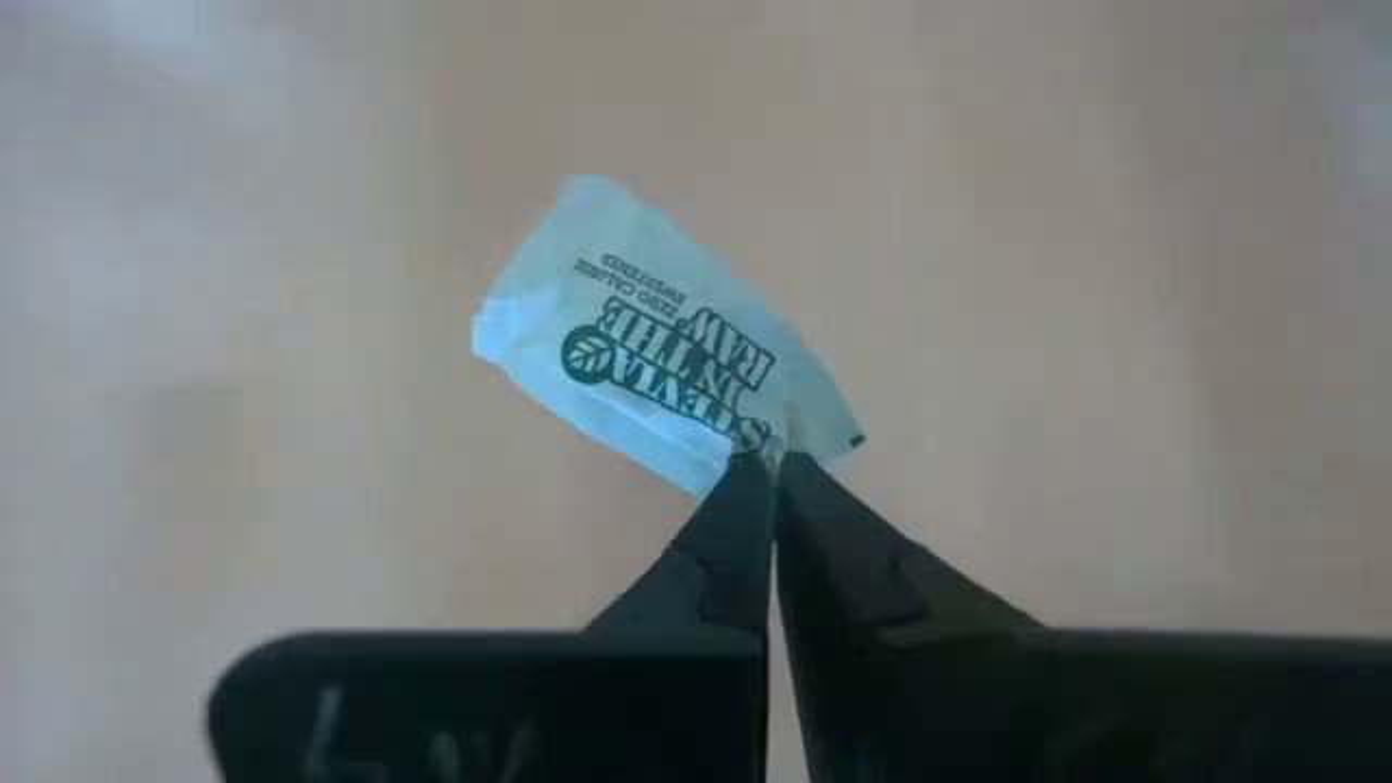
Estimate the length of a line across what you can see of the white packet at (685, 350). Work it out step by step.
Real span ≈ 3.4 cm
Opposite edges: (613, 446), (739, 279)
Apparent span = √((739 − 613)² + (446 − 279)²) = 209 px
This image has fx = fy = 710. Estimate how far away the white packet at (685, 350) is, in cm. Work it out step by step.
Distance = focal length × real span / apparent span = 710 × 3.4 / 209 = 11.6 cm
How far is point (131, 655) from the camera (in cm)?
18.0
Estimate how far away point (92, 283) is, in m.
0.207
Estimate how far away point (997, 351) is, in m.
0.164
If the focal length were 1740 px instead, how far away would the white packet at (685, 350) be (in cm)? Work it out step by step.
Distance = focal length × real span / apparent span = 1740 × 3.4 / 209 = 28.3 cm
